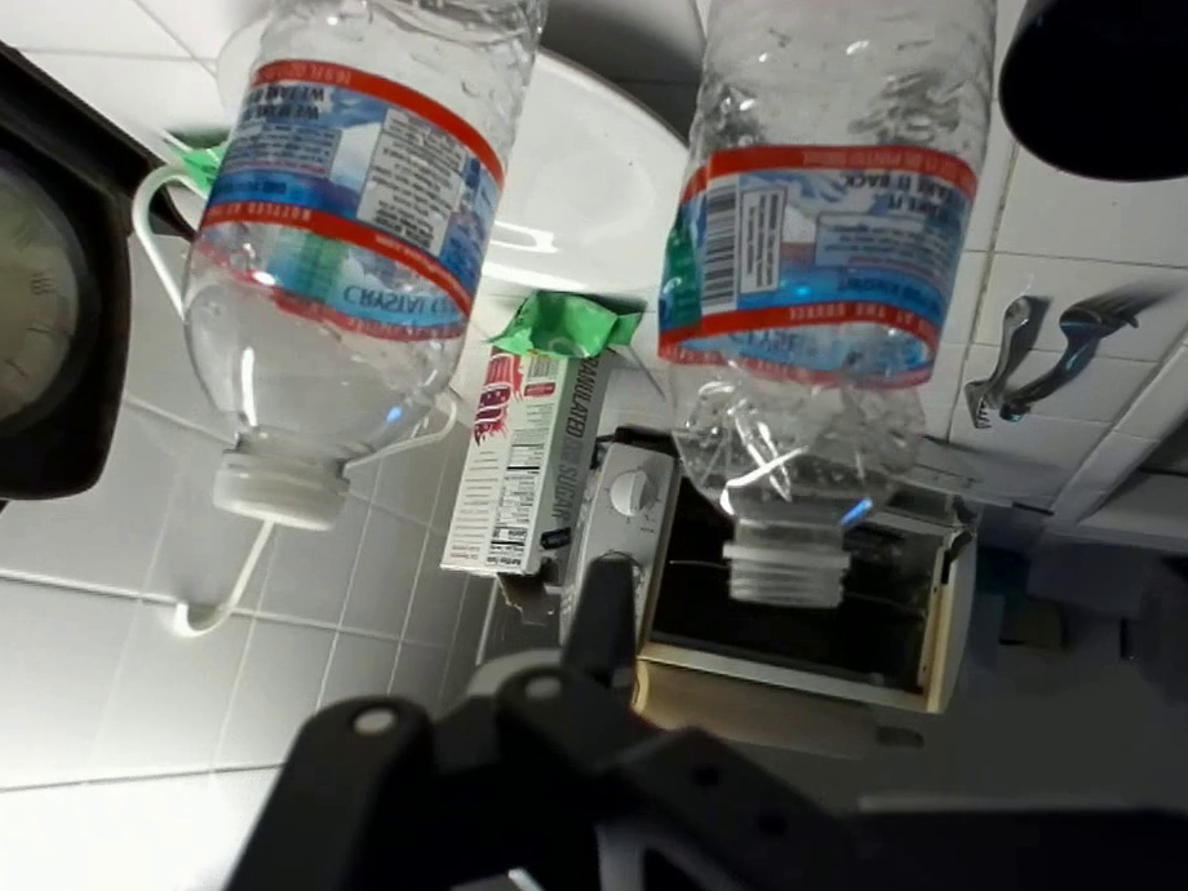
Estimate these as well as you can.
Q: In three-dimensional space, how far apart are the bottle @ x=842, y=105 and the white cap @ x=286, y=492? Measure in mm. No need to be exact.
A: 148 millimeters
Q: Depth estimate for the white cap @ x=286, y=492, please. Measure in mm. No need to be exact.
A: 213 millimeters
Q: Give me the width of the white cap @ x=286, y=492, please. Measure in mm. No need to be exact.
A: 14 millimeters
